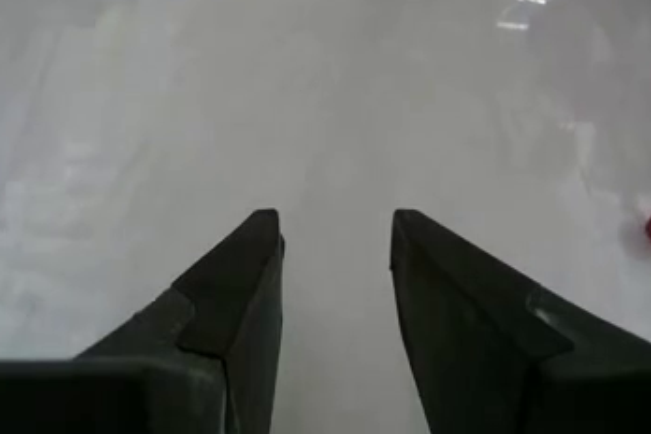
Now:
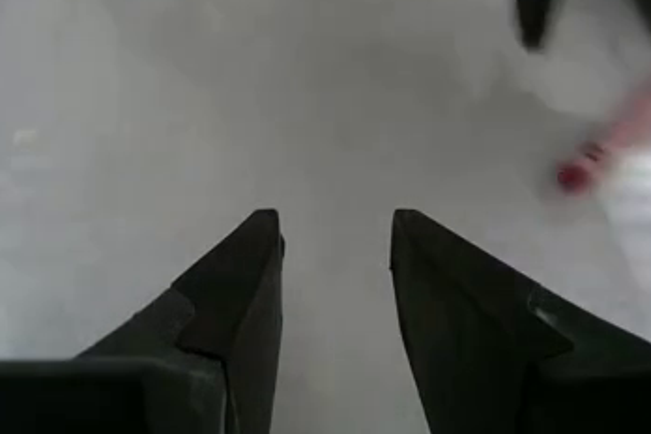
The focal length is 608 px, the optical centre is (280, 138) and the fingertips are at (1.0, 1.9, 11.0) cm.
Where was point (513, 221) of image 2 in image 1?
[584, 266]
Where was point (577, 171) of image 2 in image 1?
out of view
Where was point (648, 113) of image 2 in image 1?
out of view
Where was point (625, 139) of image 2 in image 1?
out of view
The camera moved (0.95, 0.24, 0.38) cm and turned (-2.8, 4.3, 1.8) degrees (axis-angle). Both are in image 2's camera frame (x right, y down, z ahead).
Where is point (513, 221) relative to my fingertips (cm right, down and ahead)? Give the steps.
Same point in image 1: (584, 266)
Lens distortion: too large to triangulate
Depth ≈ 16.4 cm
Right of the camera = (x - centre x) × depth / focal length = (513 - 280) × 16.4 / 608 = 6.3 cm
Down from the camera = (y - centre y) × depth / focal length = (221 - 138) × 16.4 / 608 = 2.2 cm
From the fingertips = (right, down, depth) - fingertips = (6.3, 2.2, 16.4) - (1.0, 1.9, 11.0) = (5.3, 0.3, 5.4) cm
Between the fingers? no
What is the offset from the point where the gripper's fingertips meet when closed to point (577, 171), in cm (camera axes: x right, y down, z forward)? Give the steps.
Same point in image 1: out of view, so can't triangulate
Depth ≈ 16.7 cm
Right of the camera = (x - centre x) × depth / focal length = (577 - 280) × 16.7 / 608 = 8.2 cm
Down from the camera = (y - centre y) × depth / focal length = (171 - 138) × 16.7 / 608 = 0.9 cm
From the fingertips = (right, down, depth) - fingertips = (8.2, 0.9, 16.7) - (1.0, 1.9, 11.0) = (7.2, -1.0, 5.7) cm
Between the fingers? no
